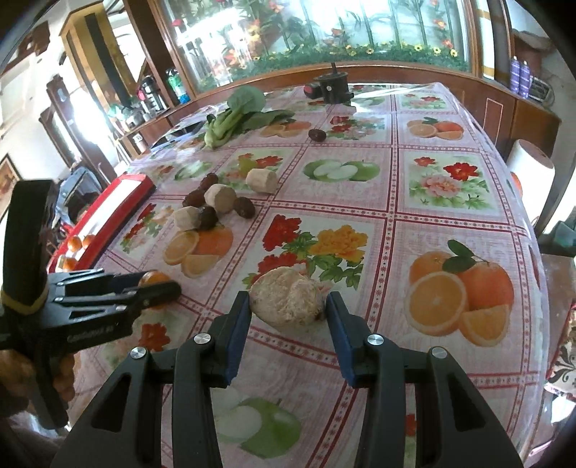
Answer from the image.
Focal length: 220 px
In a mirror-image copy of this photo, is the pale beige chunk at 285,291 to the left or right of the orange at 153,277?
Left.
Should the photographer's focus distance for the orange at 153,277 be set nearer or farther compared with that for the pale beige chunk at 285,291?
Farther.
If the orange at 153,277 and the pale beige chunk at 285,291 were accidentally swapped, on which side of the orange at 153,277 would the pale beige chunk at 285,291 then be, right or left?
Left.
